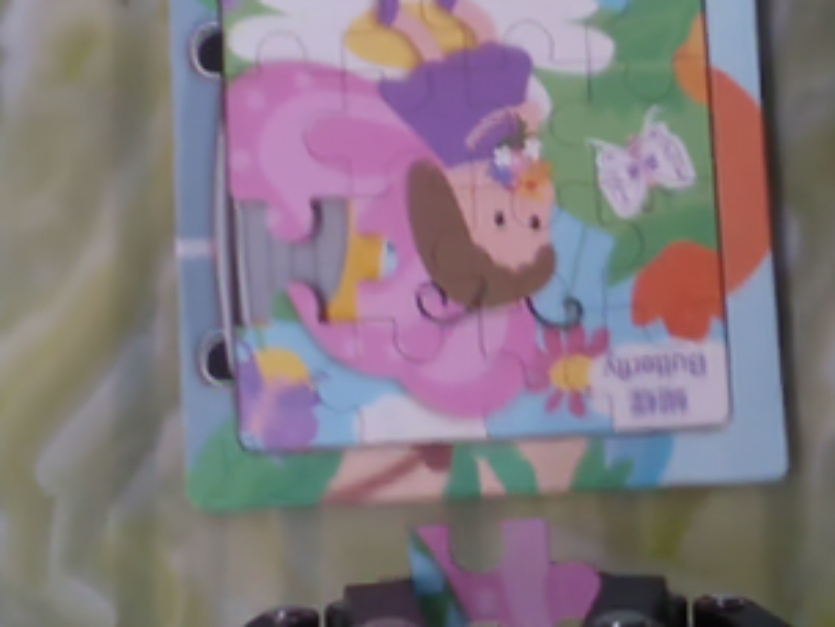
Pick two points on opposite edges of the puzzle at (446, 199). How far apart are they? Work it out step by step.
Real size ≈ 14.4 cm
Edge pixels: (180, 210), (764, 186)
Size in the image = √((764 - 180)² + (210 - 186)²) = 584 px
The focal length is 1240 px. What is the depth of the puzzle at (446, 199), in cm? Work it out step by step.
Depth = focal length · real size / size in the image = 1240 · 14.4 / 584 = 30.6 cm
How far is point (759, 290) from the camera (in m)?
0.304
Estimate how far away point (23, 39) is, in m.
0.312
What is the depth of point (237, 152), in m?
0.306
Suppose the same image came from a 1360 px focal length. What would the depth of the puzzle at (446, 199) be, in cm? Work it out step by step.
Depth = focal length · real size / size in the image = 1360 · 14.4 / 584 = 33.5 cm
